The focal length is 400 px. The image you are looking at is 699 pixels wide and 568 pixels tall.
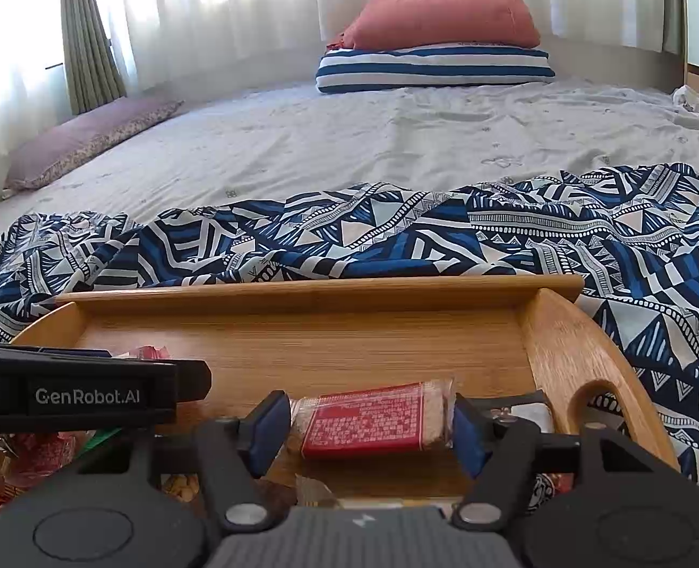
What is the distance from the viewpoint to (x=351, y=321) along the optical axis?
0.220 m

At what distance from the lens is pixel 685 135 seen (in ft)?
1.617

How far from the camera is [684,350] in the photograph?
0.503 ft

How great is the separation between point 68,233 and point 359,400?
1.573ft

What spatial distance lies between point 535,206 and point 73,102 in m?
1.672

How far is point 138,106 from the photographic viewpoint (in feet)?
4.056

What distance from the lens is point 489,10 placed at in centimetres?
83.9

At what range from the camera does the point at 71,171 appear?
0.965 meters

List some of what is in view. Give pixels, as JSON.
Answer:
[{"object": "grey bed", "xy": [370, 144]}]

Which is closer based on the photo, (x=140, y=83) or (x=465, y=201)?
(x=465, y=201)

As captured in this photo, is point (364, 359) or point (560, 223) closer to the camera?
point (364, 359)

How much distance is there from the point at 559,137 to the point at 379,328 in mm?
445

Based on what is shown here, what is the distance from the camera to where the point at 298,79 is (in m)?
1.316

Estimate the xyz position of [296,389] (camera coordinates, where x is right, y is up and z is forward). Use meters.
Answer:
(-0.026, -0.050, 0.187)

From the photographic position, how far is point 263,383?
19.3cm

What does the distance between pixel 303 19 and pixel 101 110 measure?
802mm

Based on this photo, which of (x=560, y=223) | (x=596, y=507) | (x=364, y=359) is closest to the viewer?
(x=596, y=507)

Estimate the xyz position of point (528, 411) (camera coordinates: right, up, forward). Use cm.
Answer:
(7.4, -5.2, 14.9)
